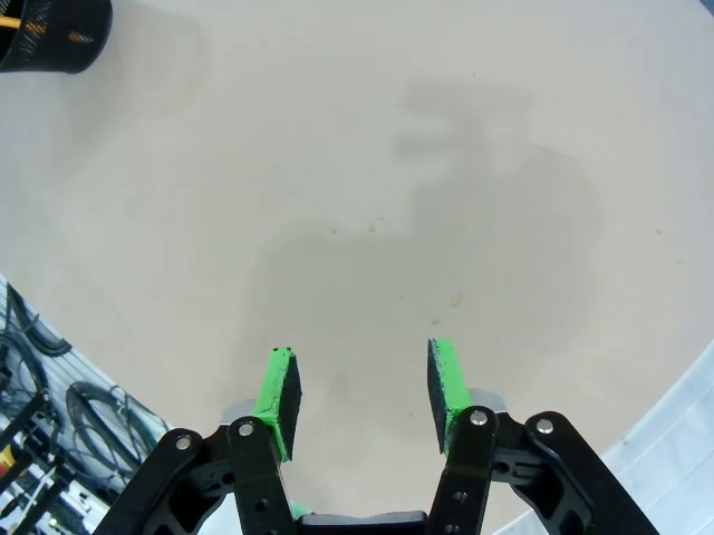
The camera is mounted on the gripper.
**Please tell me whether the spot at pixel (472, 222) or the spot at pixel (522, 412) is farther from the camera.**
The spot at pixel (522, 412)

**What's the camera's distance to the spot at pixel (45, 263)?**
About 33.2 cm

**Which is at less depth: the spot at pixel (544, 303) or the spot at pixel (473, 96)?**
The spot at pixel (473, 96)

